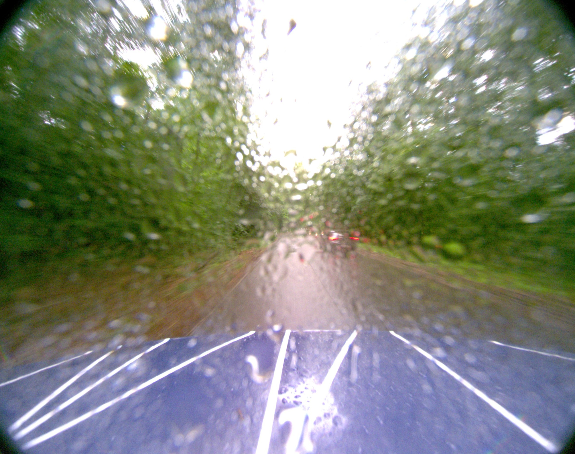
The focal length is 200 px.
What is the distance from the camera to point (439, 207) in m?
10.8

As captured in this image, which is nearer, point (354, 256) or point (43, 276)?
point (43, 276)

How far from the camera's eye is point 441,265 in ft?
28.7

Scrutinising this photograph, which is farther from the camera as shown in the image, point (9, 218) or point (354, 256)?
point (354, 256)

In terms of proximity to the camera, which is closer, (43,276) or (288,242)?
(43,276)

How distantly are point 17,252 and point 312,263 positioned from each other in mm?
8508

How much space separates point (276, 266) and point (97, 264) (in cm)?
592

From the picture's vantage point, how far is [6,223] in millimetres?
3742

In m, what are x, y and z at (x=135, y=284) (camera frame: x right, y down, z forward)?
(-4.13, 1.48, 5.43)

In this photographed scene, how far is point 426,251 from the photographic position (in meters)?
11.5

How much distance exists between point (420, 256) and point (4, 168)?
650 inches

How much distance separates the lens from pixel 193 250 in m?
10.8

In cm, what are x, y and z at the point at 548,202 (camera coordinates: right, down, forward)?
(884, -90, 687)

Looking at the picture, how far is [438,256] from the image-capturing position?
10300 millimetres

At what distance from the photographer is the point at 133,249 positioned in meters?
6.35

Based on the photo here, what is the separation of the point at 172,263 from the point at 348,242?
8.31m

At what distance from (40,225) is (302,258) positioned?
9603 mm

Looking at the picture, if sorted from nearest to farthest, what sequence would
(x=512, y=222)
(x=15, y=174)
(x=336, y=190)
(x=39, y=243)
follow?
(x=39, y=243), (x=15, y=174), (x=512, y=222), (x=336, y=190)

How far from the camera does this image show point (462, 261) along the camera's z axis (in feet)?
32.2

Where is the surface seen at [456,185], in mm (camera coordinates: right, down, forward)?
(8347, -2179, 10013)

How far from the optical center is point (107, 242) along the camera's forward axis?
228 inches

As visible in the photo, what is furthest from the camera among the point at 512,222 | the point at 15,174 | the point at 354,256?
the point at 354,256

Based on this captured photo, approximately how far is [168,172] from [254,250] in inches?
480
